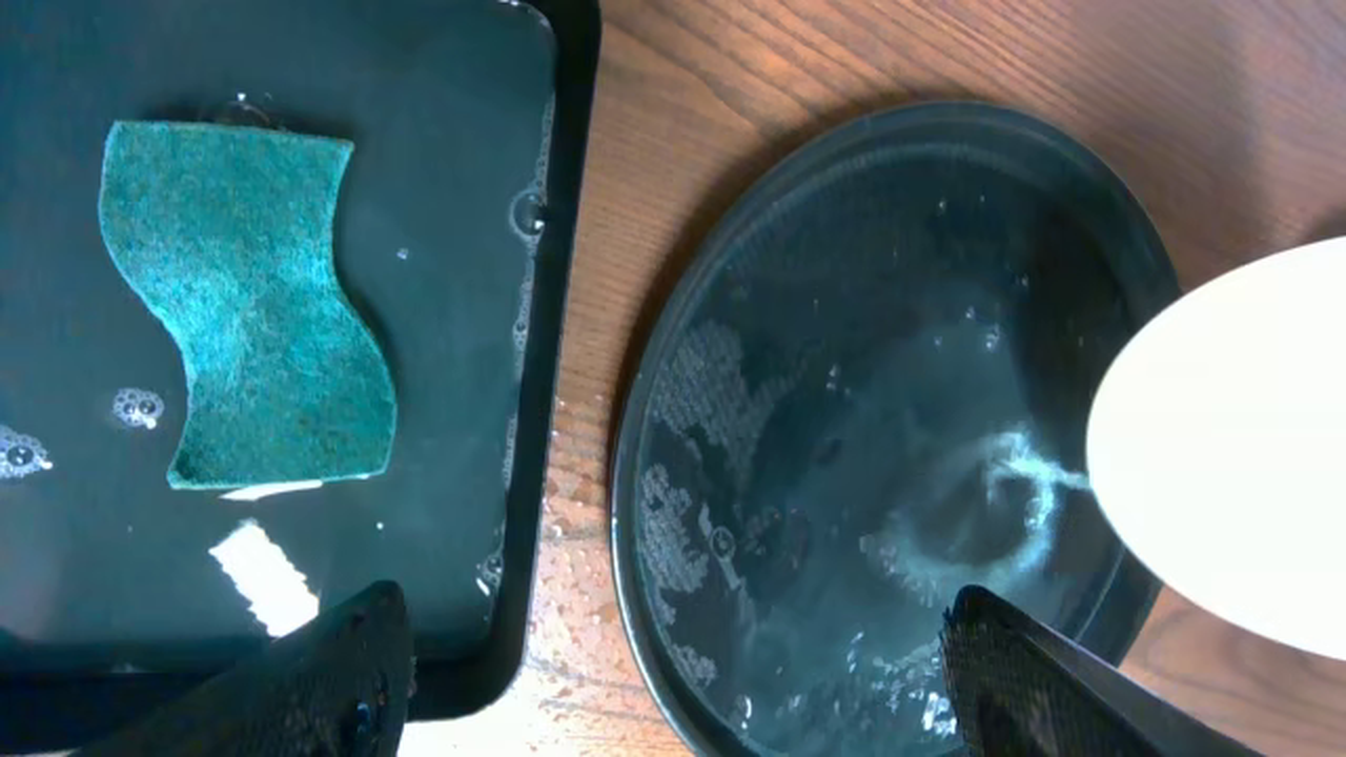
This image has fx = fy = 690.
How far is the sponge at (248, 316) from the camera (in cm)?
21.0
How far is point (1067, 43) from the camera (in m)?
0.364
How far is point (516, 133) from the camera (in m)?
0.263
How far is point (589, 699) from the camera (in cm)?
30.1
